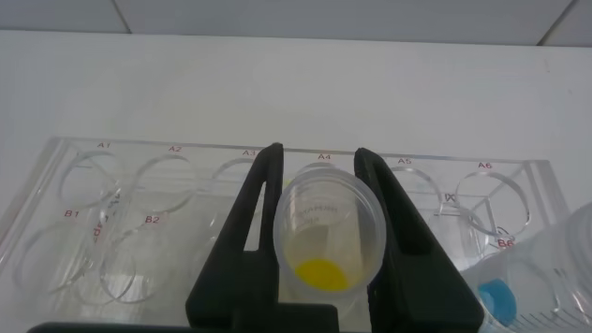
**Question:** So how far away from us is the spot at (516, 71) in this picture? Report lengths in centimetres.
**Answer:** about 27 centimetres

**Question:** Find out if the spot at (503, 167) is farther than 10 centimetres from the camera
**Answer:** yes

**Question:** In the actual world, the spot at (141, 202) is how far from the spot at (185, 192)? Report lengths in centimetres.
**Answer:** about 3 centimetres

**Question:** Could you check if the spot at (495, 249) is closer to the camera than 30 centimetres?
**Answer:** yes

